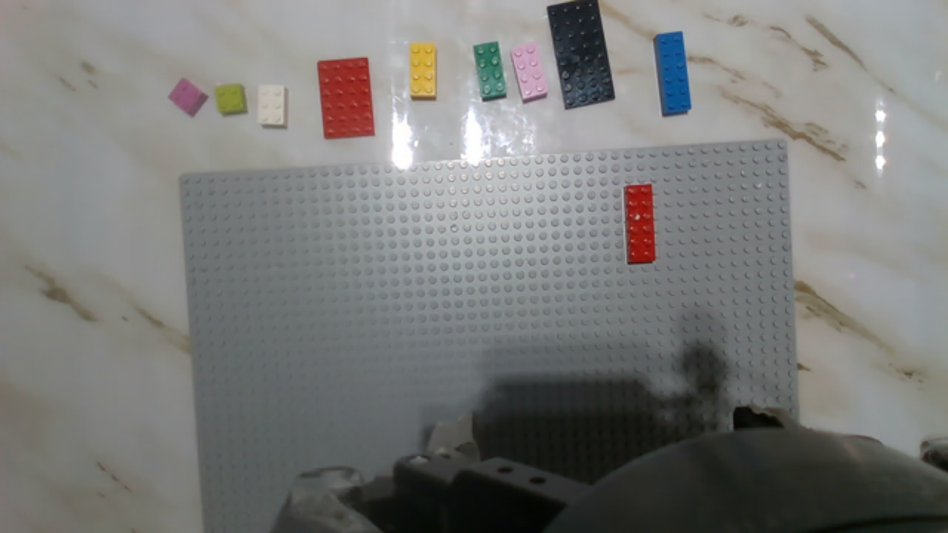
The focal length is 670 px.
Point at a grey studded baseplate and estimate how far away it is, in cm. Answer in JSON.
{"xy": [443, 298], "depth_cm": 42.2}
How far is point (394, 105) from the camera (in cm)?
40.9
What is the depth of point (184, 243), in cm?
41.4
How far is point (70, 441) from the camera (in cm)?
42.9
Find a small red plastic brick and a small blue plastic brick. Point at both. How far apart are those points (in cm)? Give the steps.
Small red plastic brick: at (640, 222), depth ≈ 41.5 cm
Small blue plastic brick: at (671, 74), depth ≈ 40.4 cm
Difference across the image ≈ 8.9 cm
Depth difference = 41.5 - 40.4 = 1.1 cm
Distance = √(difference across the image² + depth difference²) = √(8.9² + 1.1²) = 9.0 cm
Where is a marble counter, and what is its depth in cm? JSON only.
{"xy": [91, 298], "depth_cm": 41.7}
